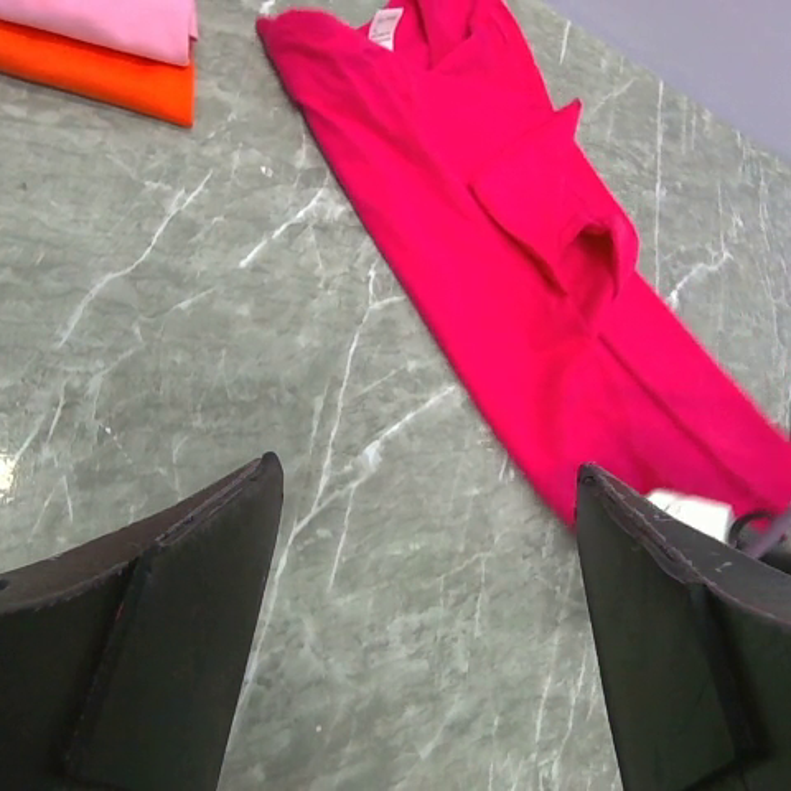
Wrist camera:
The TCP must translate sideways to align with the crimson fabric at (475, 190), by 1.8 cm to the right.
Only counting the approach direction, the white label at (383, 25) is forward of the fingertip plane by 42.2 cm.
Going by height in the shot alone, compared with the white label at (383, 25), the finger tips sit lower.
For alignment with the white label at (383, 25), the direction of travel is left.
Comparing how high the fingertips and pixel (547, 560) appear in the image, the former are higher.
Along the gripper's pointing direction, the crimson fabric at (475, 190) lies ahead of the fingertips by 33.4 cm.
